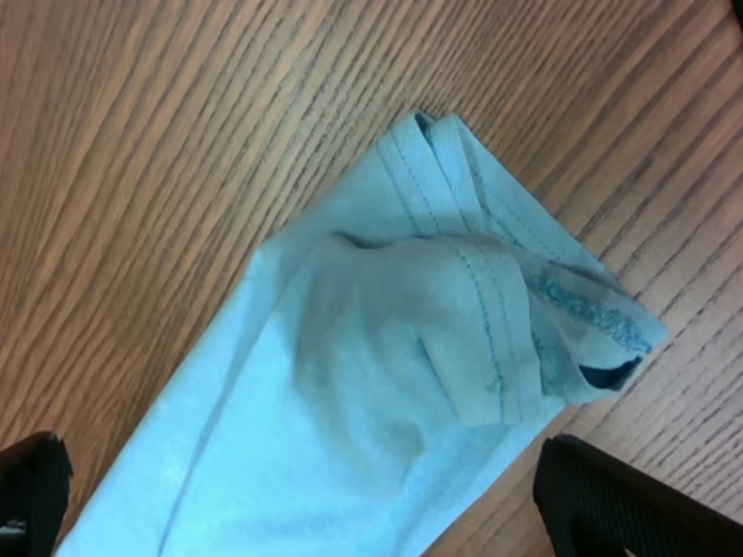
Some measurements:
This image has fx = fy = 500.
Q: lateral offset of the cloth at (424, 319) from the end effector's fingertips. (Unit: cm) 3.8 cm right
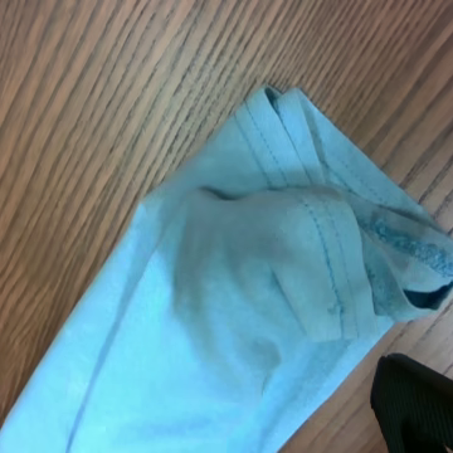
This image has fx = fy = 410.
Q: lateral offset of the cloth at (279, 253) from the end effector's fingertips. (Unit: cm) 3.7 cm right
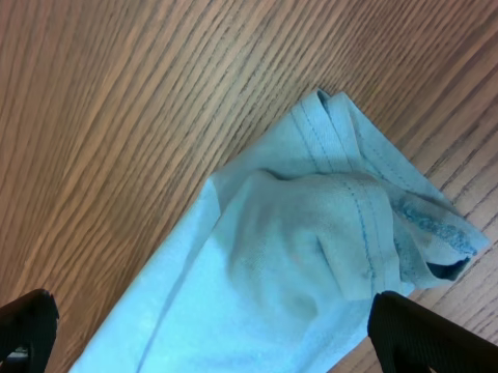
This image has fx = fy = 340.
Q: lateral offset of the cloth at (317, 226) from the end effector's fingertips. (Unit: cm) 4.9 cm right
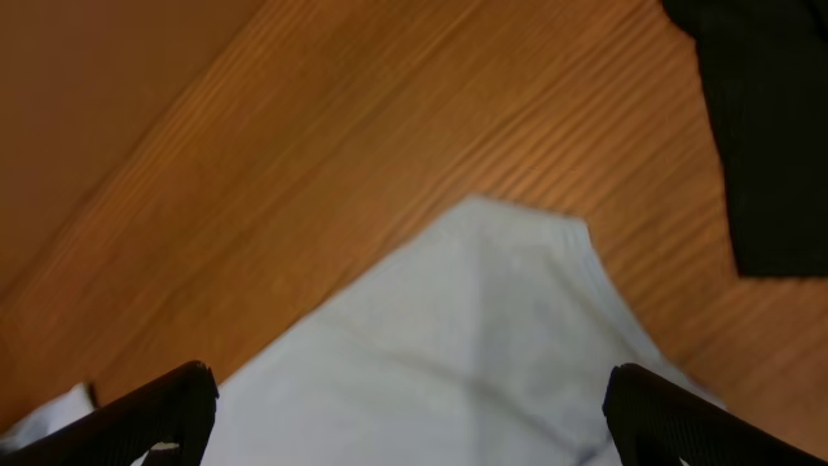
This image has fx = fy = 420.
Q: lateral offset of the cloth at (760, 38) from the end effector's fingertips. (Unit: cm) 21.1 cm right
